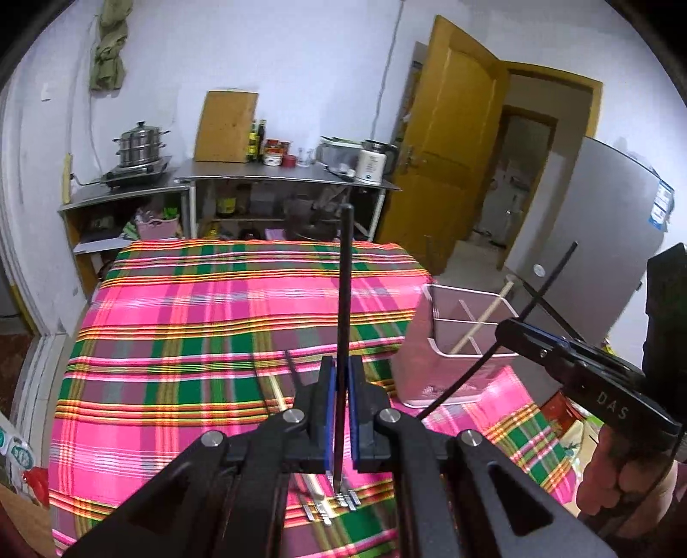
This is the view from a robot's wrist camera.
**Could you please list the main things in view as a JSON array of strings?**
["checked tablecloth", "pink basket", "chopsticks", "forks", "metal pot", "wooden board", "bottles", "kettle", "wooden door", "grey refrigerator", "gripper", "hand"]

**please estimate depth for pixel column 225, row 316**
38.9 cm

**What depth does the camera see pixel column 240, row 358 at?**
33.9 cm

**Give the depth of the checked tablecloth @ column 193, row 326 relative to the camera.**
36.1 cm

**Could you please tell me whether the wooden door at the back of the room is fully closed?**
No, the wooden door is standing open.

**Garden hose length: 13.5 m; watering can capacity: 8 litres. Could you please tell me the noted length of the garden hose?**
The garden hose is noted as 13.5 m long.

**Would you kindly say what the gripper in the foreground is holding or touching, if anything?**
The gripper appears to be holding a long, thin, dark stick, like a chopstick, upright between its jaws.

